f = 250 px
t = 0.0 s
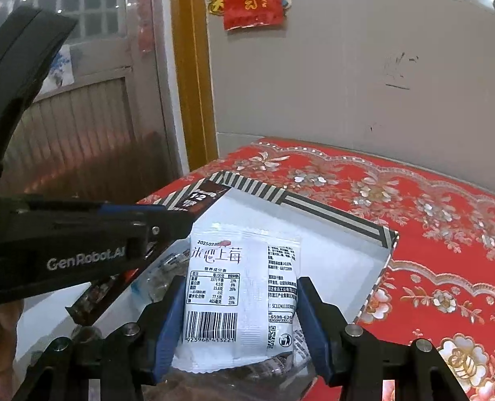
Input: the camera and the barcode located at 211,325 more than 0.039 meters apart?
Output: yes
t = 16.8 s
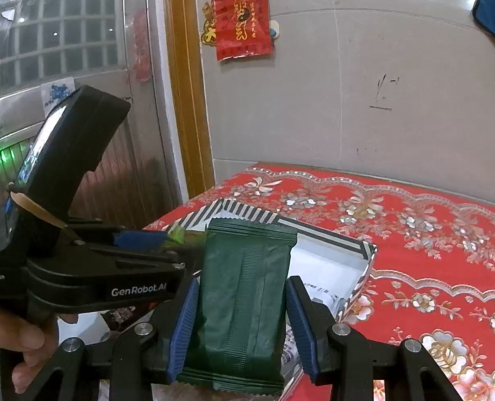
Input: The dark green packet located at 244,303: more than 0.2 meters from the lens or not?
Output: no
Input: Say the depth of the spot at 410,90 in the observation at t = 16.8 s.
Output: The spot at 410,90 in the observation at t = 16.8 s sits about 0.406 meters away.
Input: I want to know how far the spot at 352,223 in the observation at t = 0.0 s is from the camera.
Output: The spot at 352,223 in the observation at t = 0.0 s sits about 0.217 meters away.
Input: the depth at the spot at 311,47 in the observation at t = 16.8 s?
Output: That's 0.477 meters.
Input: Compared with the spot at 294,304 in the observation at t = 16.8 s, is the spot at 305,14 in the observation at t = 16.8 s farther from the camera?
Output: yes
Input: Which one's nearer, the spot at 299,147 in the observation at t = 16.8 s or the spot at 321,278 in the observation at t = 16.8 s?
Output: That's the spot at 321,278 in the observation at t = 16.8 s.
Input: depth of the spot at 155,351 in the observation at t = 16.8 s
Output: Roughly 0.065 meters from the viewpoint.
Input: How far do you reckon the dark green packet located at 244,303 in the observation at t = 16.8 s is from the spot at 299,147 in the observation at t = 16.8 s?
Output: My estimate is 0.530 meters.
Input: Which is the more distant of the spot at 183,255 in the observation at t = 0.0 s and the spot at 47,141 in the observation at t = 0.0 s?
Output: The spot at 47,141 in the observation at t = 0.0 s, it's more distant.
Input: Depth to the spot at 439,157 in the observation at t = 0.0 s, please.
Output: Approximately 0.402 meters.
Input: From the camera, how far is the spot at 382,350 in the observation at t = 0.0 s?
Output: The depth is 0.061 meters.
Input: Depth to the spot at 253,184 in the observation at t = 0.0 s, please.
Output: Maybe 0.288 meters.
